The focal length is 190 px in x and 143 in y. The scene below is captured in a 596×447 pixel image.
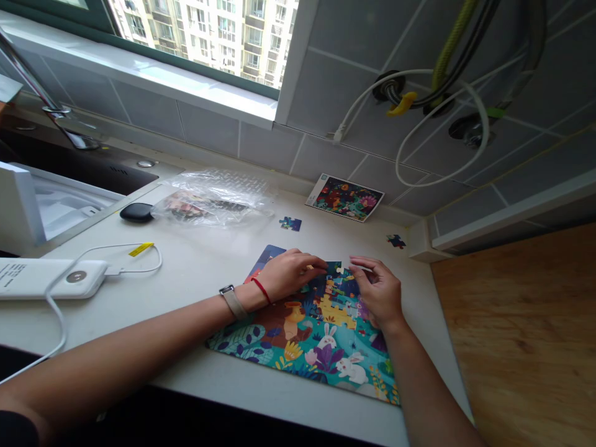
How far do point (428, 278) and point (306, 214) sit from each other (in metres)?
0.368

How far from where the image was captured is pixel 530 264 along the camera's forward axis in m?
0.331

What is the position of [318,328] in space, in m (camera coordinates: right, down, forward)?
(0.034, 0.235, 0.335)

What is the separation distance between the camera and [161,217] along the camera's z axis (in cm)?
40.6

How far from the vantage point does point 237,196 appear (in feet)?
1.374

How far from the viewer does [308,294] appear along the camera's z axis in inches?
14.55

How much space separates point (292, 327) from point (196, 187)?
1.324 feet

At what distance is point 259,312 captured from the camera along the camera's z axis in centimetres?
33.5

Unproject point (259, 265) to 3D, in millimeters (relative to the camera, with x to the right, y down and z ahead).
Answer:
(-75, 110, 386)

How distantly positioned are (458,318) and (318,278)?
0.968 feet

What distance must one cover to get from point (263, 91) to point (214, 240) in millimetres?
479

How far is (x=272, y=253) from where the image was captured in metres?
0.408

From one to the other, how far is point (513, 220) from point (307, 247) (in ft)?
1.270

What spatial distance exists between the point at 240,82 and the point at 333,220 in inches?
19.92

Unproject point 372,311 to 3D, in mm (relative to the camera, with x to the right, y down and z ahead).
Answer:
(124, 194, 327)

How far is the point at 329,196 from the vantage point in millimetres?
516

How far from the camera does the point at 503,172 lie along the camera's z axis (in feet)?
1.260

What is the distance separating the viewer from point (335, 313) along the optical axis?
362mm
